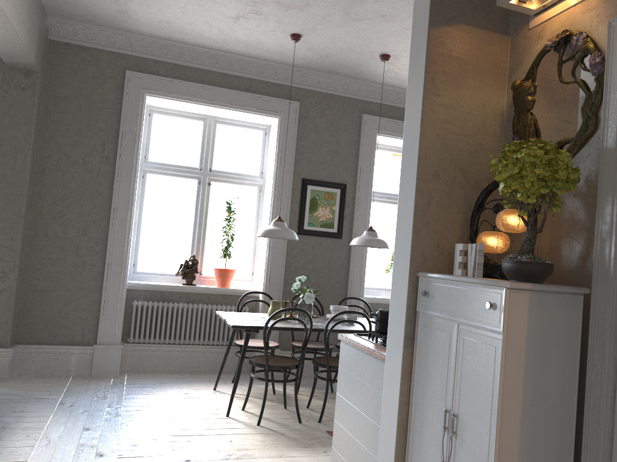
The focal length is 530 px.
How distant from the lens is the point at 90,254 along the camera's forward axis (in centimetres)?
509

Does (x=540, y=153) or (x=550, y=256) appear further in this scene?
(x=550, y=256)

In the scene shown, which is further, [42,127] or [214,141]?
[214,141]

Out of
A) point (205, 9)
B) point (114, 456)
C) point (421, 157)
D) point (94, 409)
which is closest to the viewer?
point (421, 157)

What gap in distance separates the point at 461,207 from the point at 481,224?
14 centimetres

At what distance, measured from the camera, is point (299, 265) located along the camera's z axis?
578 centimetres

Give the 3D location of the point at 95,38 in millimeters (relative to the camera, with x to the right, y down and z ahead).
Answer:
(-2266, -1848, 5122)

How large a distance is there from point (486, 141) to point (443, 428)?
53.2 inches

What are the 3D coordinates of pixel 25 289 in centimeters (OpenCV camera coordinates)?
(-282, 53, 490)

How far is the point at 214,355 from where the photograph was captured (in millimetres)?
5651

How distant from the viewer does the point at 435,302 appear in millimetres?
2285

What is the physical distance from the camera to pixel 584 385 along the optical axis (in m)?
2.02

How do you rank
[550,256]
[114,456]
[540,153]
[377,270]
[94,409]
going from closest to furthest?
[540,153] < [550,256] < [114,456] < [94,409] < [377,270]

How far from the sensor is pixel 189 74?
17.8ft

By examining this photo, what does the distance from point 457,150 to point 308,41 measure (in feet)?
9.48

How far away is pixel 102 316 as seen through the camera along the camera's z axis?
5.09 metres

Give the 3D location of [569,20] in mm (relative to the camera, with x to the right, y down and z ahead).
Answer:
(1017, -904, 2285)

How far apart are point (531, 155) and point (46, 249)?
4.56 m

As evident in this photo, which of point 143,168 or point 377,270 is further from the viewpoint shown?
point 377,270

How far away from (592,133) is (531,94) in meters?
0.45

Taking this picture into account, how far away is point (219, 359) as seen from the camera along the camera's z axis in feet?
18.6

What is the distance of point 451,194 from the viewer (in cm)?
253

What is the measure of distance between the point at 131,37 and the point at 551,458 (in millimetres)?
5021
